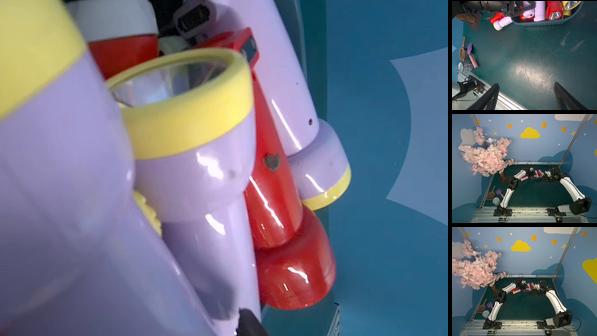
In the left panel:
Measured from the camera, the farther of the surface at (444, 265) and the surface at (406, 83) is the surface at (444, 265).
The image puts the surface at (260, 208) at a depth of 12.4 centimeters.
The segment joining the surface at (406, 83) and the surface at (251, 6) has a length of 39.0 centimeters.
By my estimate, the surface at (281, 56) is 13.5 centimeters from the camera.
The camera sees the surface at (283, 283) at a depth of 13.4 centimeters.
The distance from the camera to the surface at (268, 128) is 12.4 centimeters.
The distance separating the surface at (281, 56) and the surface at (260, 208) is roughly 6.6 centimeters.
